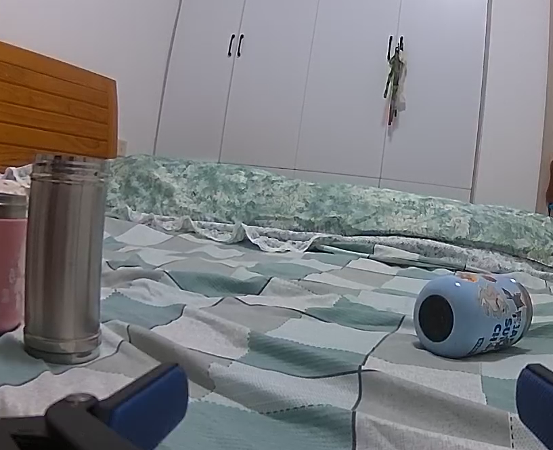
<question>Could you check which is nearer to the camera, the spot at [21, 431] or the spot at [491, 72]?</question>
<answer>The spot at [21, 431].</answer>
<question>Is the light blue cup near [472, 315] or is the spot at [116, 211] the farther one from the camera?</question>
<answer>The spot at [116, 211].</answer>
<question>How far is the flask near [65, 261] from where the picture was taken, in feet? Roughly is fine.</question>
<answer>1 foot.</answer>
